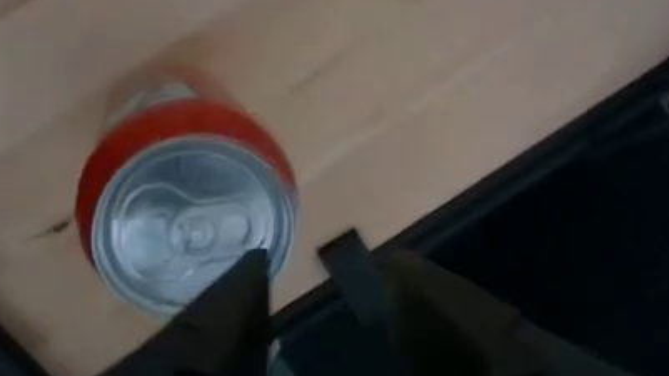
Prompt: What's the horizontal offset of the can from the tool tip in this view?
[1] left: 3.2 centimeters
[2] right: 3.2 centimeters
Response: 1

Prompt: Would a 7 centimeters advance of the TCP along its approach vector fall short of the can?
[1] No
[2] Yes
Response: 1

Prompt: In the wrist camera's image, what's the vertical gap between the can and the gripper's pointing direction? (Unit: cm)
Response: up: 0.6 centimeters

